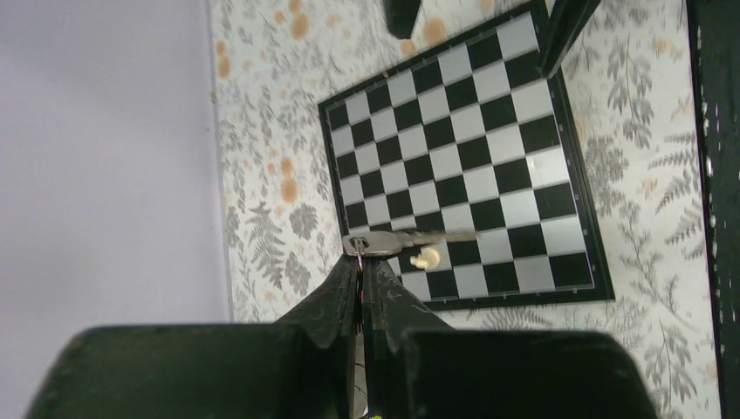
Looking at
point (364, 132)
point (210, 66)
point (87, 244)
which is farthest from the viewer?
point (210, 66)

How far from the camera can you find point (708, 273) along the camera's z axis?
331mm

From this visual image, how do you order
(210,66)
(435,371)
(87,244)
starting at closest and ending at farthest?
1. (435,371)
2. (87,244)
3. (210,66)

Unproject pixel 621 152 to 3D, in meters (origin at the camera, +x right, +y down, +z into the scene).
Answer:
(0.244, -0.060, 0.363)

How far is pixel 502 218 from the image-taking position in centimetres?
41.0

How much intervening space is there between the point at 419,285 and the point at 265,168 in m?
0.35

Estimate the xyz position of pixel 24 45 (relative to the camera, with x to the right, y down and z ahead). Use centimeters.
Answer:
(-48.4, -23.4, 52.0)

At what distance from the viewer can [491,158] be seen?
0.41m

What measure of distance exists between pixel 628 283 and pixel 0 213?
2.464 feet

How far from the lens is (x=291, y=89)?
61.2cm

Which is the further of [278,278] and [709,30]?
[278,278]

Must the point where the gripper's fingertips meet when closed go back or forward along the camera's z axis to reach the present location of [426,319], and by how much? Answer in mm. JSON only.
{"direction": "back", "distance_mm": 67}

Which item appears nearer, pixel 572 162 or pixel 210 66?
pixel 572 162

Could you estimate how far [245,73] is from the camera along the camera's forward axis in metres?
0.68

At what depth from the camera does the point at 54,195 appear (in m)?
0.53

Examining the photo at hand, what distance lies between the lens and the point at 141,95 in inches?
25.34

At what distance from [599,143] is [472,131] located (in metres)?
0.13

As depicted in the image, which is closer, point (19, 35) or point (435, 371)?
point (435, 371)

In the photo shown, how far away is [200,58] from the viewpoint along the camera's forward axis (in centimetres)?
74.2

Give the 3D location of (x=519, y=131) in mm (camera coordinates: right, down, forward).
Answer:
(157, -87, 396)

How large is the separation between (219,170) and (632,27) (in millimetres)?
670

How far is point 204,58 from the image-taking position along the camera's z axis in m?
0.74

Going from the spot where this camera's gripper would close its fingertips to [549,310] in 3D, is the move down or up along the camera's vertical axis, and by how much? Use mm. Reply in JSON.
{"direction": "down", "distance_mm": 87}

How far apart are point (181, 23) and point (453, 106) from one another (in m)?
0.59

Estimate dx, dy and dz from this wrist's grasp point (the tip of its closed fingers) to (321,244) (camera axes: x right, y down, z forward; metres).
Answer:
(-0.076, 0.030, 0.439)

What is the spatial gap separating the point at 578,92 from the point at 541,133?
0.186ft

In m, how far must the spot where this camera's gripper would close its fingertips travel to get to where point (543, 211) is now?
0.30
